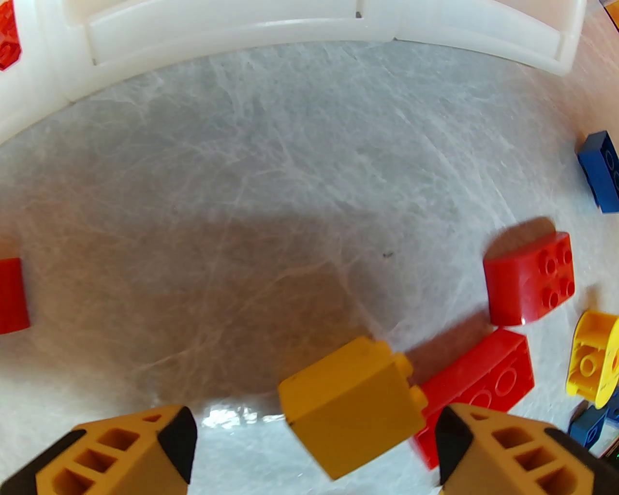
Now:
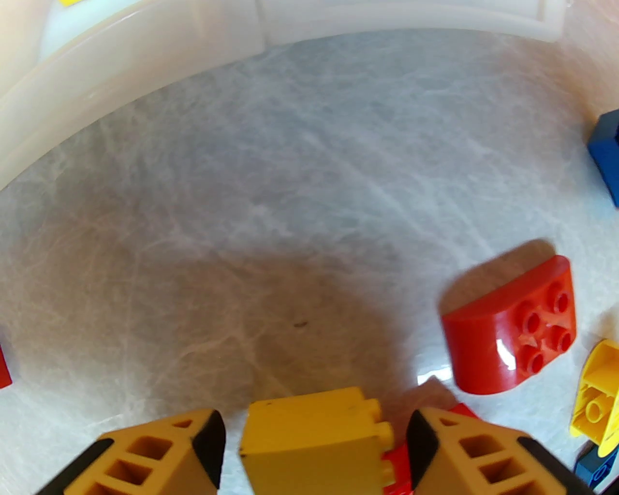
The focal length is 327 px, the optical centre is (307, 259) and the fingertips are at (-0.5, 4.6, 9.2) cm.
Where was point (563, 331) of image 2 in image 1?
[568, 280]
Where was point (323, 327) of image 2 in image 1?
[404, 259]
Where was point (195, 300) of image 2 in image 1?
[300, 226]
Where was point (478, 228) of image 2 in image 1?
[506, 200]
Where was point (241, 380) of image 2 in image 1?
[331, 305]
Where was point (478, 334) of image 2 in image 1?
[512, 272]
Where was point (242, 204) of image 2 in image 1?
[349, 151]
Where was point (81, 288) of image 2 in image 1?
[167, 208]
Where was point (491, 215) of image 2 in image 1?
[514, 192]
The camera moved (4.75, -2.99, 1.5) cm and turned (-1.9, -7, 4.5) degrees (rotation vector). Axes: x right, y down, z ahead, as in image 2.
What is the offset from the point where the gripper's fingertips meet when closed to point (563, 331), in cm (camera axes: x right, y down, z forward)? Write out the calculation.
Match in image 1: (568, 280)
Lens distortion: too large to triangulate
Estimated depth ~ 8.5 cm
Right of the camera ~ 9.2 cm
Down from the camera ~ 2.6 cm
From the fingertips = (right, down, depth) - fingertips = (9.2, 2.6, 8.5) - (-0.5, 4.6, 9.2) = (9.7, -2.0, -0.7) cm
Between the fingers? no
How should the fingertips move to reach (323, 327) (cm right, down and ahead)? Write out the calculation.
Match in image 1: (404, 259)
Lens distortion: small
Corrected for the turn = (404, 259) rotated by (1.9, 7, -4.5) degrees = (449, 238)
Disparity in x = 449 - 323 = 126 px
Pixels from centre = 449 - 307 = 142 px
Depth = (focal length * move right - pixels from centre * move ahead) / disparity = (327 * 4.75 - 142 * 1.5) / 126 = (1553.25 - 213) / 126 = 1340.25 / 126 = 10.6 cm
Right of the camera = (x - centre x) * depth / focal length = (323 - 307) * 10.6 / 327 = 0.5 cm
Down from the camera = (y - centre y) * depth / focal length = (327 - 259) * 10.6 / 327 = 2.2 cm
From the fingertips = (right, down, depth) - fingertips = (0.5, 2.2, 10.6) - (-0.5, 4.6, 9.2) = (1.0, -2.4, 1.4) cm
Between the fingers? no
